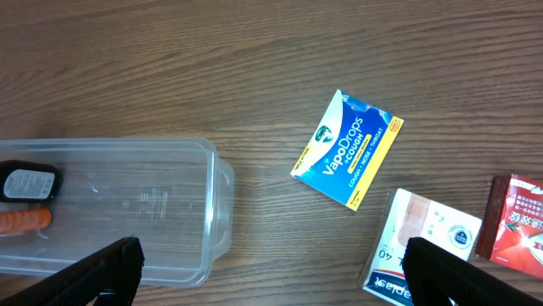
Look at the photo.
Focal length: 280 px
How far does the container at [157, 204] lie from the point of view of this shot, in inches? The container at [157, 204] sits about 14.1 in away.
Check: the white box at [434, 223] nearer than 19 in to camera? yes
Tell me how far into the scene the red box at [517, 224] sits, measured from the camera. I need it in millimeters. Estimated at 260 mm.
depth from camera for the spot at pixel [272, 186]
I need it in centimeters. Close to 33.7 cm.
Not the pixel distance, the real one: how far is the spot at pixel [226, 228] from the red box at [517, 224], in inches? Roughly 11.6 in in a straight line.
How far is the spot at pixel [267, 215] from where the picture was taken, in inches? Estimated at 13.1 in.
